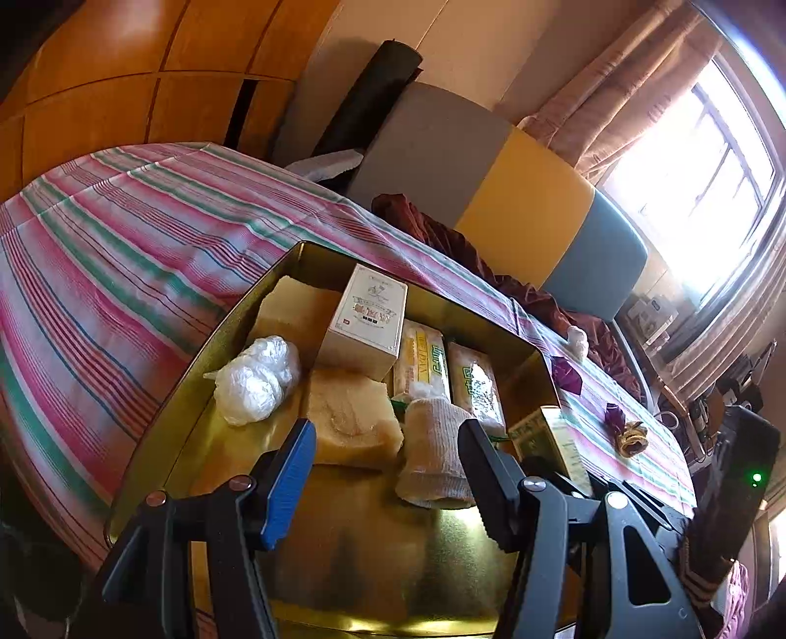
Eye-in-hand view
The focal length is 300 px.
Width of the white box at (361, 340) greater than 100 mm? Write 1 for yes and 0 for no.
0

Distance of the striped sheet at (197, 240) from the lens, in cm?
26.3 cm or so.

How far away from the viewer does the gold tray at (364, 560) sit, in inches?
I'd estimate 5.8 in.

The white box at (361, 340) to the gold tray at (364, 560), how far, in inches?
Roughly 5.5 in in a straight line.

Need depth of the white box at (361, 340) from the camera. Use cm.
Depth: 19.8 cm.

